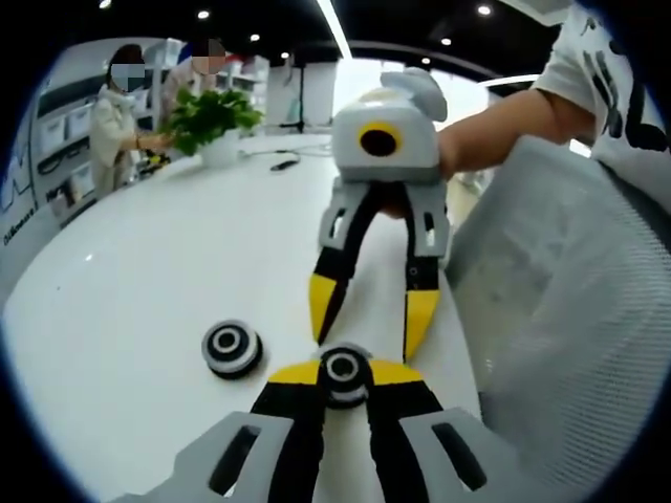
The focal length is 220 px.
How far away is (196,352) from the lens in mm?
132

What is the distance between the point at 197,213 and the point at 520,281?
1.530 feet

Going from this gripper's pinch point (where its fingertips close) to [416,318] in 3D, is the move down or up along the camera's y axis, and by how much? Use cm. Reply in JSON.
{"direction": "up", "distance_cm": 2.0}

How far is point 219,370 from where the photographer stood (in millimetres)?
111

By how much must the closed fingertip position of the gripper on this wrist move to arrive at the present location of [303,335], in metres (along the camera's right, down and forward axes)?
(-0.032, 0.001, 0.043)

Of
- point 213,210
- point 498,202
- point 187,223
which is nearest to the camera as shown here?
point 498,202

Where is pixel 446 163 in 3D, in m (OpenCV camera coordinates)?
(0.103, -0.091, 0.188)

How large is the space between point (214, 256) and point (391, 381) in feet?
0.764

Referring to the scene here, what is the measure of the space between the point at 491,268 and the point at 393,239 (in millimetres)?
128

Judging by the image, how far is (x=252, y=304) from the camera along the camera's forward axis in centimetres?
17.9

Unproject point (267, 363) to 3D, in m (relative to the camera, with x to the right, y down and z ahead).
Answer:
(-0.051, 0.074, 0.136)

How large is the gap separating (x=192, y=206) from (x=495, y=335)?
0.502 metres

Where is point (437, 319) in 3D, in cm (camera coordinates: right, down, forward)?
(8.4, 5.5, 17.6)

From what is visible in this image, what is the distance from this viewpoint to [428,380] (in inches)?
5.07

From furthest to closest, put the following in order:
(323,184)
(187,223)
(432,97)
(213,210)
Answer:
(323,184)
(213,210)
(187,223)
(432,97)

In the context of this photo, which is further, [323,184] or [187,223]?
[323,184]

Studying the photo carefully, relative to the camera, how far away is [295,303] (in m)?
0.184

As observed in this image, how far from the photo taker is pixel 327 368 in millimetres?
118

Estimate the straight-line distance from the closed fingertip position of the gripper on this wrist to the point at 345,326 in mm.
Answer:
53

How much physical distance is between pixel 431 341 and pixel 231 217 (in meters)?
0.316

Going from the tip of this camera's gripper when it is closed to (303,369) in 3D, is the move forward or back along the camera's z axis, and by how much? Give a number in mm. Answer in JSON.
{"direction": "back", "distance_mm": 22}

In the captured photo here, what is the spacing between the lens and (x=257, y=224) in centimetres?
29.6

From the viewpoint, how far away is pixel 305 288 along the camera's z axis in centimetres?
20.0

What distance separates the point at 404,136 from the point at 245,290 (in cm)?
18.0

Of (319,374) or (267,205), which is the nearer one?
(319,374)

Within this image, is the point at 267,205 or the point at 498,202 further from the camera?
the point at 267,205

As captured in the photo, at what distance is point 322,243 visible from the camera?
0.168 meters
